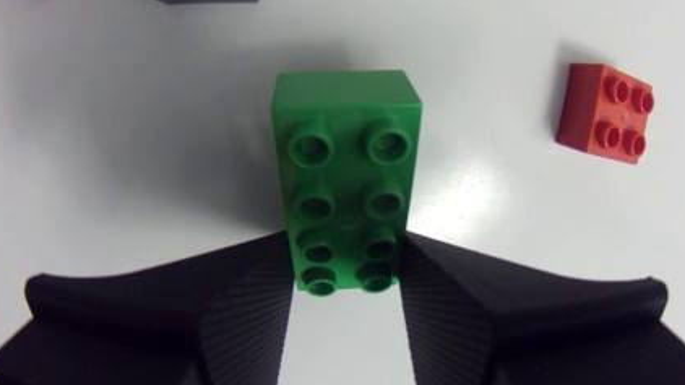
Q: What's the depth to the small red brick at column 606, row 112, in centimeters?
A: 10.1cm
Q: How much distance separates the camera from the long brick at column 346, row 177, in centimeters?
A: 8.2cm
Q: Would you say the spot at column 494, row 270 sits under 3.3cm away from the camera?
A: Nope
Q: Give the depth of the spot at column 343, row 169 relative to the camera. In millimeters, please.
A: 81mm
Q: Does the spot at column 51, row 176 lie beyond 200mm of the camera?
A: Nope
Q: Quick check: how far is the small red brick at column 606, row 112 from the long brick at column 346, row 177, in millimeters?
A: 94mm
